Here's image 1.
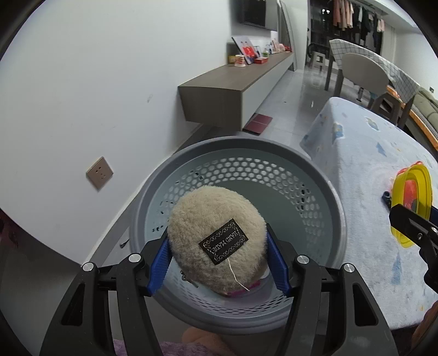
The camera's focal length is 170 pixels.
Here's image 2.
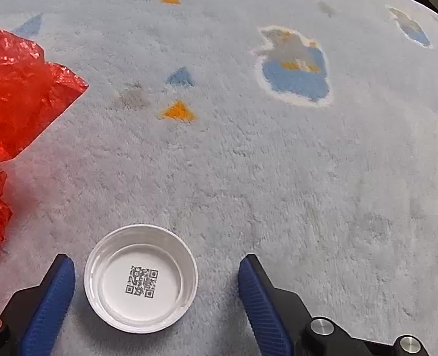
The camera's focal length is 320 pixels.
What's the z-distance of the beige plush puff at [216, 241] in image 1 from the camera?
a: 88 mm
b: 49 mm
a
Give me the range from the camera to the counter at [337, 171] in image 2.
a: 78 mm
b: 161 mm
b
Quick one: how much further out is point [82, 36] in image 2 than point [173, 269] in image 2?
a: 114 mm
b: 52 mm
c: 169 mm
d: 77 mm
d
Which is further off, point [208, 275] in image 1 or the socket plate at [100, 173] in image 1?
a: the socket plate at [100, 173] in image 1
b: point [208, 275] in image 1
a
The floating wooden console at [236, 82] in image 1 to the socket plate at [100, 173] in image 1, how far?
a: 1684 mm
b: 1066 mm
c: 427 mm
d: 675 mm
d
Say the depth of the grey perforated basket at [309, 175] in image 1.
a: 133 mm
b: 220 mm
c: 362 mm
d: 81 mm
b
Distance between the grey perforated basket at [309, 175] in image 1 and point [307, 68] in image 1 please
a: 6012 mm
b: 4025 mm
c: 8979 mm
b
